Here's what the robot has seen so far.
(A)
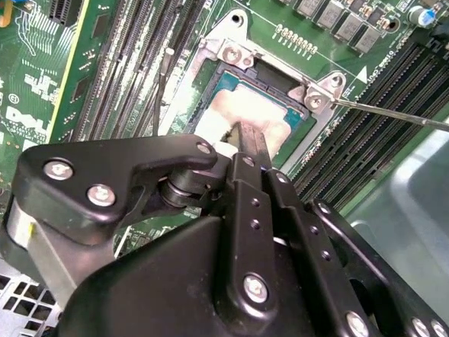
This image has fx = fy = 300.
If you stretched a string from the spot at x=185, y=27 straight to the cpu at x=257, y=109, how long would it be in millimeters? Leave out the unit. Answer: 50
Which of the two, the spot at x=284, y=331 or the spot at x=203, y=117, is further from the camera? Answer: spot at x=203, y=117
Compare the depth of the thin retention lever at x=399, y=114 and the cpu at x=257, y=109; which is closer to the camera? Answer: thin retention lever
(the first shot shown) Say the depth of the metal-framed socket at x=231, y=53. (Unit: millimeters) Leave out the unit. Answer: 136
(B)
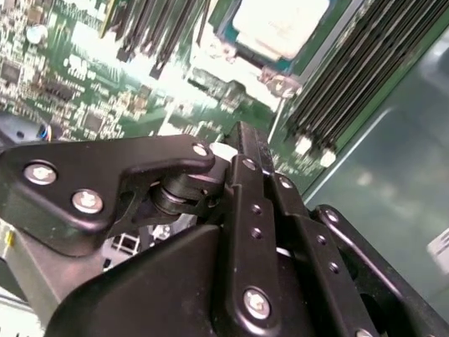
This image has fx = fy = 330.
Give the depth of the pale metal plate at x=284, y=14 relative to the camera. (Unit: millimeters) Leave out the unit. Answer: 185
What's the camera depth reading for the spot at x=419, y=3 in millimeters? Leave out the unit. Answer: 187
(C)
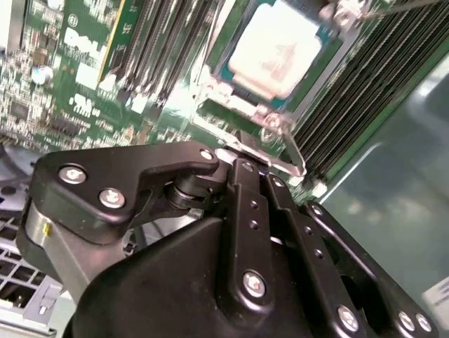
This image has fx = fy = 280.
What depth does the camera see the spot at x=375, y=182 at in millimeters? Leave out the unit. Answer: 178
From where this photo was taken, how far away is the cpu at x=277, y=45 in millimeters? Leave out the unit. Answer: 158
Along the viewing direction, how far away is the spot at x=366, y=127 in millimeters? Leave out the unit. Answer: 190
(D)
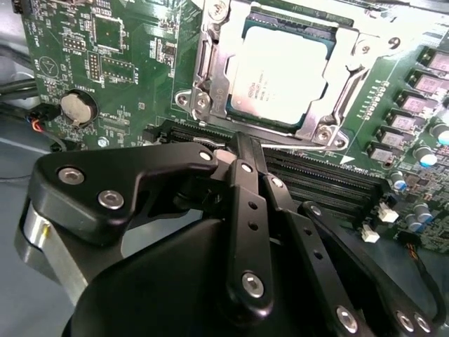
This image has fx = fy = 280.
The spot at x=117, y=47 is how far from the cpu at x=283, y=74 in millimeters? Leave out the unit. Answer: 92
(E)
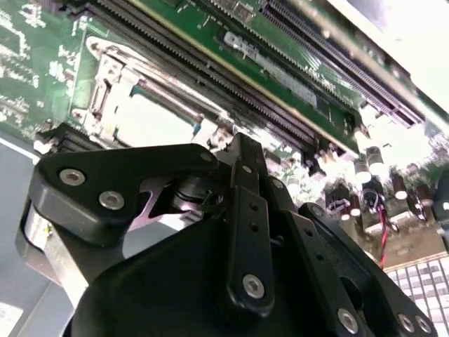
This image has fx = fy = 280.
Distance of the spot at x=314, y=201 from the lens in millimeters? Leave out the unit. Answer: 196
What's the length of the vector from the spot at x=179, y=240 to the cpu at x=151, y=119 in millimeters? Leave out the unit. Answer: 102
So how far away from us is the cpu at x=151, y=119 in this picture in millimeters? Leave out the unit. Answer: 162
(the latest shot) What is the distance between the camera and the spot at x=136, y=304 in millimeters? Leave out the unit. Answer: 56
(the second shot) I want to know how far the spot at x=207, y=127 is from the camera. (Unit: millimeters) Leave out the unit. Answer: 233
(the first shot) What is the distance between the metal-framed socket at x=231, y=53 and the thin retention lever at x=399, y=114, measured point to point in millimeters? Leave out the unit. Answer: 74
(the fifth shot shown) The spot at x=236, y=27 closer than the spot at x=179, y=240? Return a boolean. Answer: false
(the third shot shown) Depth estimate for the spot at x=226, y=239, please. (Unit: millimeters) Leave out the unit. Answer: 80
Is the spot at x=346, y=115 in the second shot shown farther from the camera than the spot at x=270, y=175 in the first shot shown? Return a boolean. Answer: true
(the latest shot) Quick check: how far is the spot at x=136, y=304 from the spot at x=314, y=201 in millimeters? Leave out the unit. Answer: 163
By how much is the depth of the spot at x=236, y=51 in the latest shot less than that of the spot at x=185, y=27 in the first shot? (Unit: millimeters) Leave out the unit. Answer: 26
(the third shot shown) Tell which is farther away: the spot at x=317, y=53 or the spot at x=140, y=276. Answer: spot at x=317, y=53
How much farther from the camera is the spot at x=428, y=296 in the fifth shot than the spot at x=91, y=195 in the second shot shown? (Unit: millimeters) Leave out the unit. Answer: 71
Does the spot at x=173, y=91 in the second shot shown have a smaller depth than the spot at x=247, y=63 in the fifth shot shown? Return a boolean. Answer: false
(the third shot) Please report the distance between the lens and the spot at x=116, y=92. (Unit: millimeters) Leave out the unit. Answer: 166
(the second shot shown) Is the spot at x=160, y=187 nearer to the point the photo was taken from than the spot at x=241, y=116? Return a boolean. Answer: true
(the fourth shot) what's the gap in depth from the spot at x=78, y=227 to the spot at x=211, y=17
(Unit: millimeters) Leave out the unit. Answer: 61
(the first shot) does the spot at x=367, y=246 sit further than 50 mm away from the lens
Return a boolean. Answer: true
